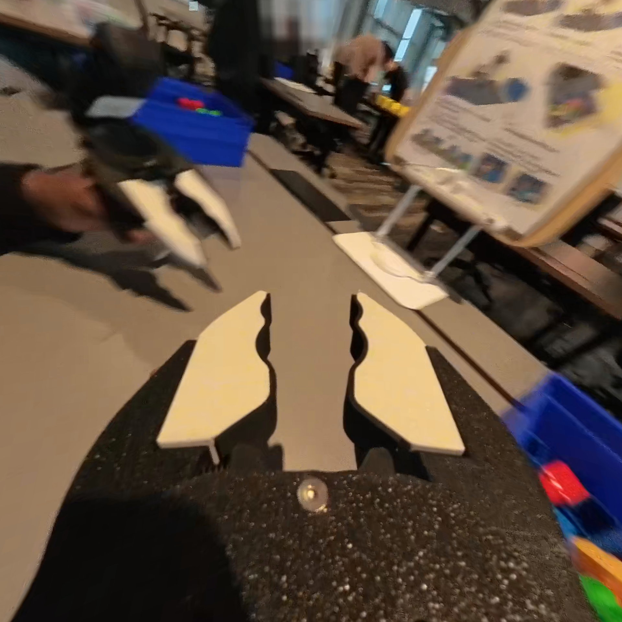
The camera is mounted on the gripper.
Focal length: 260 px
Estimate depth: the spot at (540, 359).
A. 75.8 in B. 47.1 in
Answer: A.
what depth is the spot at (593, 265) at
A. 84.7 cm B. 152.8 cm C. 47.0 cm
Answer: B.
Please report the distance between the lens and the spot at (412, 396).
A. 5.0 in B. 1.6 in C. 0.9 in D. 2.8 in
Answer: D.
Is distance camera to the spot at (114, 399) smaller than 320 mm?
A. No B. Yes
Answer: B.
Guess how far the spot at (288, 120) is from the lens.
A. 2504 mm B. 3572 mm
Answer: B.
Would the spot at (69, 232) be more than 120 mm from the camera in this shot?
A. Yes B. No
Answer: A.
